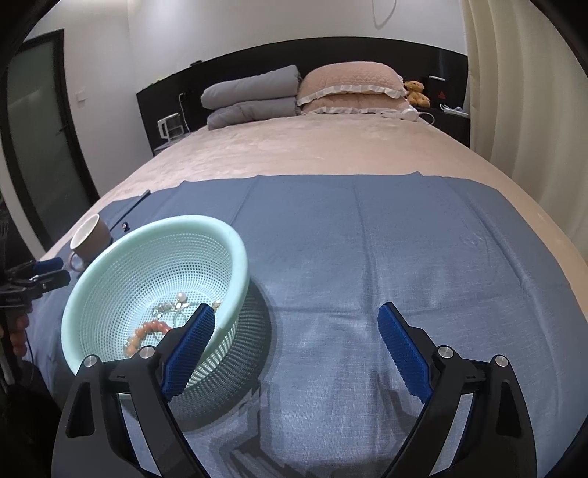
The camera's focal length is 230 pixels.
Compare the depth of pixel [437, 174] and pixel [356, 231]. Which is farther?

Pixel [437, 174].

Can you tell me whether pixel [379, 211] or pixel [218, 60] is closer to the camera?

Pixel [379, 211].

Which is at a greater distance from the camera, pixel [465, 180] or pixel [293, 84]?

Pixel [293, 84].

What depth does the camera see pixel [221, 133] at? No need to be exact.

About 104 cm.

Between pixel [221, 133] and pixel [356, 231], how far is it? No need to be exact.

About 105 cm.

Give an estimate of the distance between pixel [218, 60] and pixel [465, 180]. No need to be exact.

About 183 cm.

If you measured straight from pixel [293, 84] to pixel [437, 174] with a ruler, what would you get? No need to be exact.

About 106 cm.

